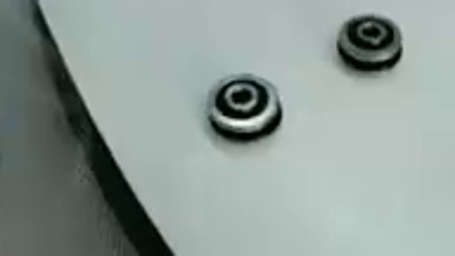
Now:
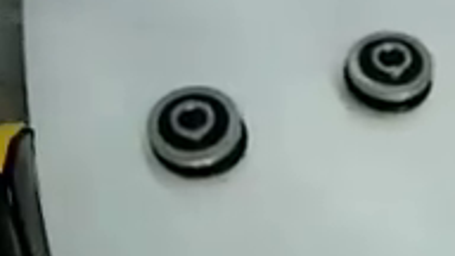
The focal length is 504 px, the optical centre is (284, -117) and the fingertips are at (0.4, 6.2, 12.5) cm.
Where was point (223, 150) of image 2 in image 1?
[267, 118]
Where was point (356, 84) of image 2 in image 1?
[348, 52]
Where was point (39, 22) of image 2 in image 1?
[70, 44]
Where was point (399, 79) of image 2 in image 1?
[378, 46]
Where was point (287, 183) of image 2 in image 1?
[317, 139]
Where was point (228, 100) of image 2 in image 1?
[265, 81]
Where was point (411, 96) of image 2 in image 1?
[388, 57]
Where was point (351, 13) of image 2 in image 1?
[329, 4]
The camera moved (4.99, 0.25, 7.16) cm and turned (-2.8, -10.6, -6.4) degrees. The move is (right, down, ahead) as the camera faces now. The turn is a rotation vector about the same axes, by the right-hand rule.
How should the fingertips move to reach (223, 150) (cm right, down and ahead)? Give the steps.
Match in image 1: (267, 118)
Lens distortion: large, but it has little effect on this depth
Corrected for the turn = (267, 118) rotated by (2.8, 10.6, 6.4) degrees = (335, 92)
Parallax in x = 335 - 223 = 112 px
Pixels from centre = 335 - 284 = 51 px
Depth = (focal length × move right - pixels from centre × move ahead) / parallax = (504 × 4.99 - 51 × 7.16) / 112 = (2514.96 - 365.16) / 112 = 2149.8 / 112 = 19.2 cm
Right of the camera ≈ -2.6 cm
Down from the camera ≈ 11.4 cm
From the fingertips = (right, down, depth) - fingertips = (-2.6, 11.4, 19.2) - (0.4, 6.2, 12.5) = (-3.0, 5.2, 6.7) cm
Would the fingertips close on that exact spot? no
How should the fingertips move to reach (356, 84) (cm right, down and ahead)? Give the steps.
Match in image 1: (348, 52)
Lens distortion: large, but it has little effect on this depth
Corrected for the turn = (348, 52) rotated by (2.8, 10.6, 6.4) degrees = (425, 42)
Parallax in x = 425 - 356 = 69 px
Pixels from centre = 425 - 284 = 141 px
Depth = (focal length × move right - pixels from centre × move ahead) / parallax = (504 × 4.99 - 141 × 7.16) / 69 = (2514.96 - 1009.56) / 69 = 1505.4 / 69 = 21.8 cm
Right of the camera ≈ 3.3 cm
Down from the camera ≈ 9.2 cm
From the fingertips = (right, down, depth) - fingertips = (3.3, 9.2, 21.8) - (0.4, 6.2, 12.5) = (2.9, 3.0, 9.3) cm
Would the fingertips close on that exact spot? no
